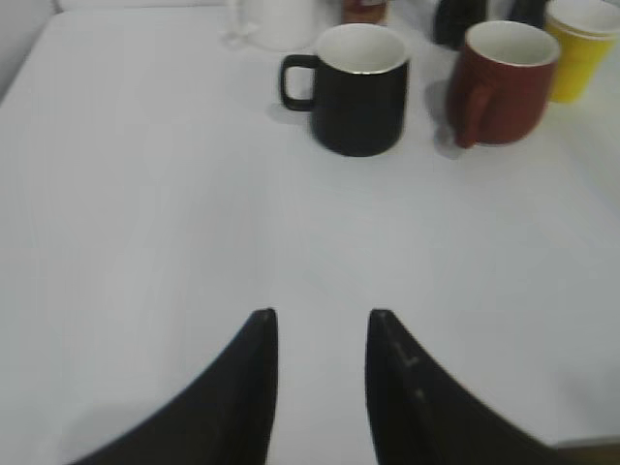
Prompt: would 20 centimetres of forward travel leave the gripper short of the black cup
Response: Yep.

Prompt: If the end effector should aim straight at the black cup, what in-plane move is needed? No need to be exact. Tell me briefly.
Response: You'd go 3 centimetres to the right and 3 centimetres up.

